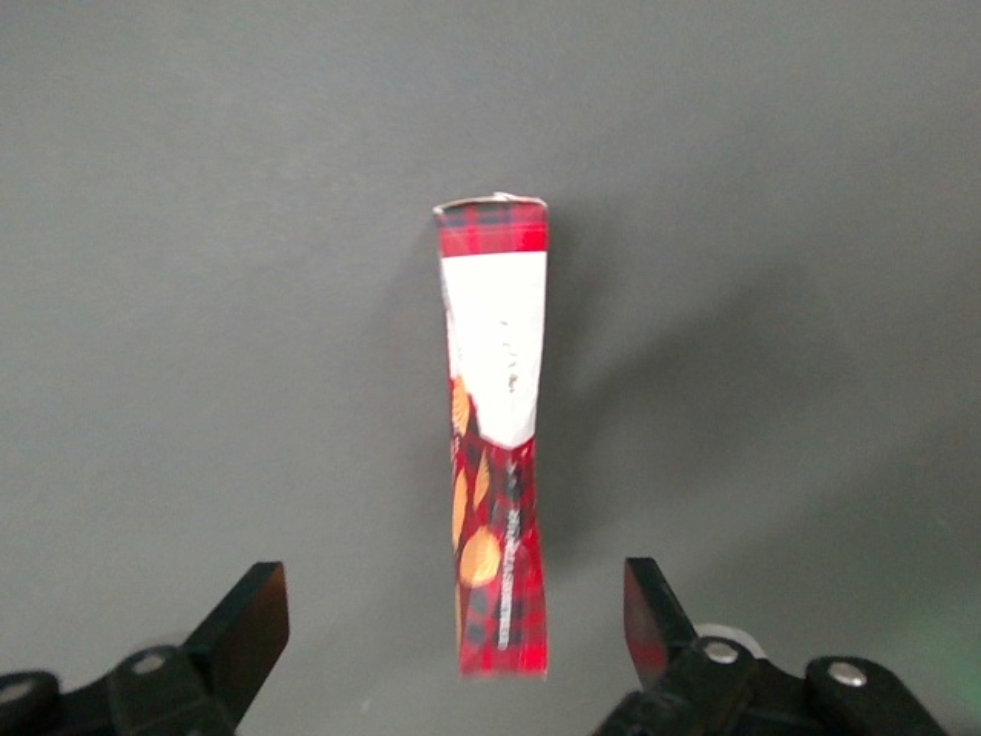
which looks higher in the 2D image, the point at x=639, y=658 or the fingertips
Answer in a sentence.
The fingertips are higher in the 2D image.
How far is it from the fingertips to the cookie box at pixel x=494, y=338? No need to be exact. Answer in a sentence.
The cookie box at pixel x=494, y=338 is located 9 cm from the end effector's fingertips.
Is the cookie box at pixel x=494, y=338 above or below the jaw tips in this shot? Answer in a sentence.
In the shot, the cookie box at pixel x=494, y=338 is above the jaw tips.
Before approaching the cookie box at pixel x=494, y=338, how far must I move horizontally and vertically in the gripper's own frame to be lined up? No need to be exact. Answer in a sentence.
To line the gripper up with the cookie box at pixel x=494, y=338 in its own frame, it should move 1 cm to the right and 6 cm up.
